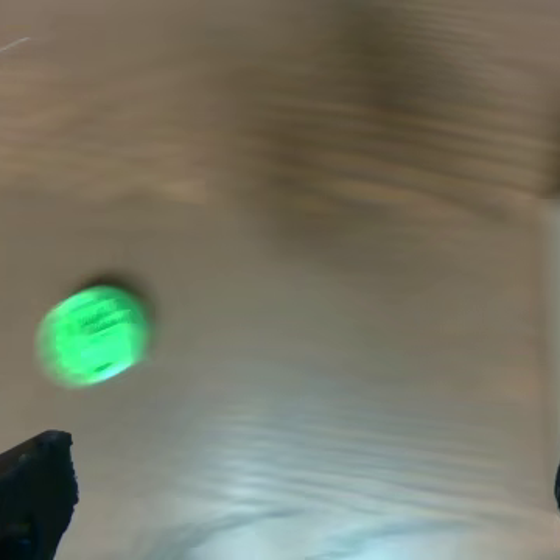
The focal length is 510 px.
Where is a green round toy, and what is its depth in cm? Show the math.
Position in the image: (95, 327)
Edge pixels: (73, 295), (113, 375)
Apparent span = sqrt((113 - 73)**2 + (375 - 295)**2) = 89 px
True span ~ 5.2 cm
Distance = focal length * true span / apparent span = 510 * 5.2 / 89 = 29.8 cm
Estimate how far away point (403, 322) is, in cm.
30.8
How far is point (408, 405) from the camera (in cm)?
30.4
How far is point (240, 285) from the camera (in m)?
0.311
